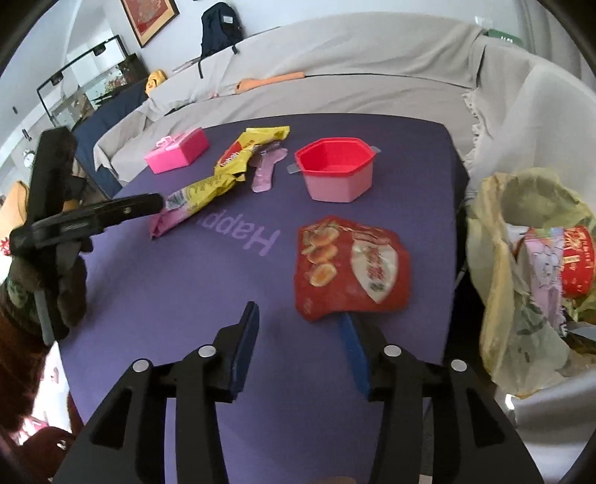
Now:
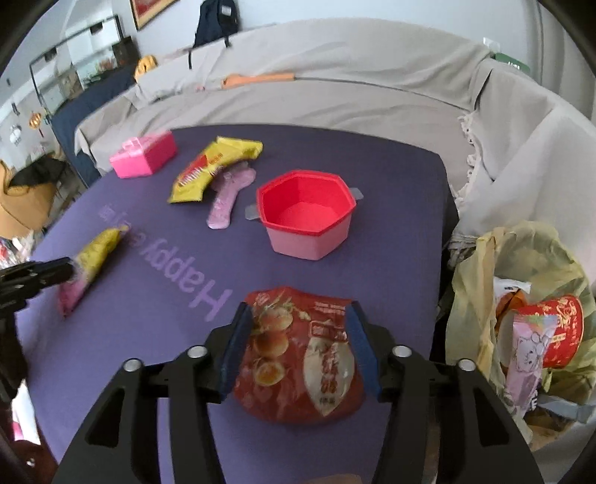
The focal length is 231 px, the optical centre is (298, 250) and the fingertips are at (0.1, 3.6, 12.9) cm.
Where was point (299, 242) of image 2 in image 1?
[334, 185]
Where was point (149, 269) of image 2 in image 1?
[202, 229]
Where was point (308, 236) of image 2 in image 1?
[341, 178]
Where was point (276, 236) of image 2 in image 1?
[314, 185]
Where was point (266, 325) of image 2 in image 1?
[316, 242]
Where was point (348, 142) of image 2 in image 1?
[364, 121]
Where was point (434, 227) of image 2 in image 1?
[444, 175]
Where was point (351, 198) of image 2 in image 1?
[371, 151]
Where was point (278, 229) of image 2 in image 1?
[316, 175]
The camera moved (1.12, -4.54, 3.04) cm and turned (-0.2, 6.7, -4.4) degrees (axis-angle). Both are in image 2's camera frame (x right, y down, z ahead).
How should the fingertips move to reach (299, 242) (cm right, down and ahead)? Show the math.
Same point in image 1: (334, 185)
Lens distortion: small
Corrected for the turn = (334, 185) rotated by (0.2, -6.7, 4.4) degrees = (312, 187)
Shift in y = 187 − 242 = -55 px
Pixels from centre = 187 − 250 = -63 px
Depth = (focal length × move down − pixels from centre × move ahead) / shift = (231 × (-4.54) − (-63) × 3.04) / (-55) = (-1048.74 − (-191.52)) / (-55) = -857.22 / (-55) = 15.6 cm
Right of the camera = (x − centre x) × depth / focal length = (299 − 298) × 15.6 / 231 = 0.1 cm
Down from the camera = (y − centre y) × depth / focal length = (242 − 250) × 15.6 / 231 = -0.5 cm
From the fingertips = (right, down, depth) − fingertips = (0.1, -0.5, 15.6) − (0.1, 3.6, 12.9) = (0.0, -4.1, 2.7) cm
Between the fingers? no
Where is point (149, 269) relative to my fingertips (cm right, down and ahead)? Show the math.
Same point in image 1: (202, 229)
Lens distortion: too large to triangulate
Depth ≈ 16.9 cm
Right of the camera ≈ -12.9 cm
Down from the camera ≈ 1.7 cm
From the fingertips = (right, down, depth) − fingertips = (-12.9, 1.7, 16.9) − (0.1, 3.6, 12.9) = (-13.0, -1.9, 4.0) cm
Between the fingers? no
